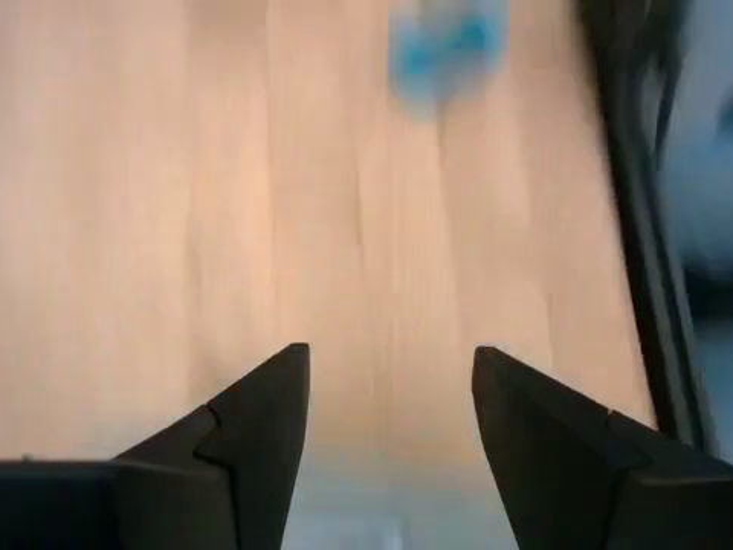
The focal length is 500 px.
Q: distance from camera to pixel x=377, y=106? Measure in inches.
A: 11.3 in
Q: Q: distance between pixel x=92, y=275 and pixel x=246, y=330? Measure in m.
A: 0.087 m
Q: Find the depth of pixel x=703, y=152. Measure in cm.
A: 29.4 cm
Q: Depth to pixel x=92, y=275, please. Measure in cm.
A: 25.1 cm
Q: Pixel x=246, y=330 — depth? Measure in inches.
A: 9.9 in
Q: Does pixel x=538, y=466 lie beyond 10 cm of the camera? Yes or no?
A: no
